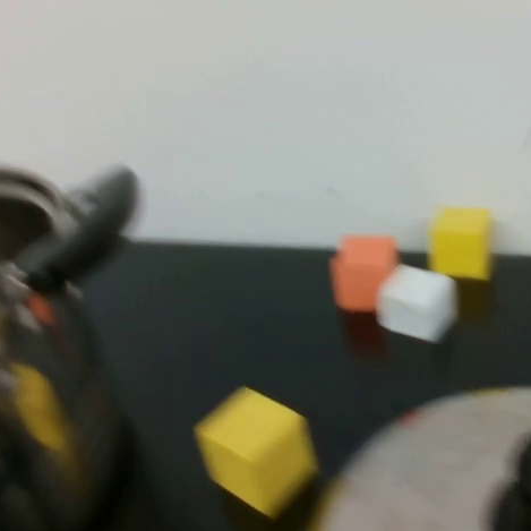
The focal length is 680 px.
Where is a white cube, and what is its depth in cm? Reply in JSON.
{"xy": [417, 299], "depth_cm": 41.1}
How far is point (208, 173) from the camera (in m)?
0.541
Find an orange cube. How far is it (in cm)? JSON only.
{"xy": [367, 259], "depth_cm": 43.8}
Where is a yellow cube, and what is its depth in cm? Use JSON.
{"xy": [254, 440], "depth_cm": 31.0}
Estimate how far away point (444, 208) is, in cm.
48.3
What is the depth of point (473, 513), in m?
0.252
